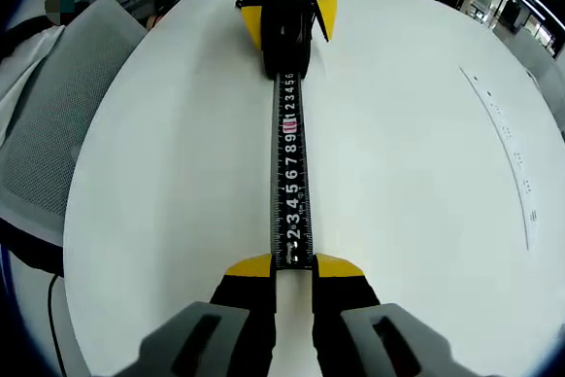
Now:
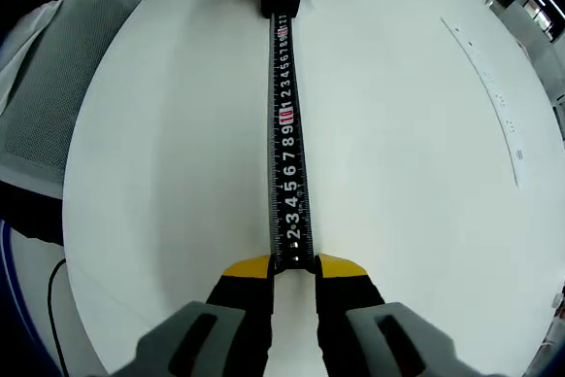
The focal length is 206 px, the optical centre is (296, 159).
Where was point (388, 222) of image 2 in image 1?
hidden
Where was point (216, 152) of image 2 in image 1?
[214, 251]
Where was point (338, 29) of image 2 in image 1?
[352, 95]
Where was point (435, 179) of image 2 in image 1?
[445, 270]
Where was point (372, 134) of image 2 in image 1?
[384, 234]
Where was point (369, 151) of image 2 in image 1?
[379, 253]
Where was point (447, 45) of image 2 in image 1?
[466, 100]
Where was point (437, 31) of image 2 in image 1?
[456, 83]
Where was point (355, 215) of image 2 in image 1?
hidden
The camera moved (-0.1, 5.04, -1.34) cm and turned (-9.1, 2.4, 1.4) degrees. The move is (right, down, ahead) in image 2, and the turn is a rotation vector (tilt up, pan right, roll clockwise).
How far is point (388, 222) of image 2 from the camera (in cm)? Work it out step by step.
Same point in image 1: hidden, so can't triangulate
Depth ~ 13.5 cm
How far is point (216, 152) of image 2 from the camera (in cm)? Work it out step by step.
Same point in image 1: (214, 251)
Lens distortion: too large to triangulate
Depth ~ 14.5 cm
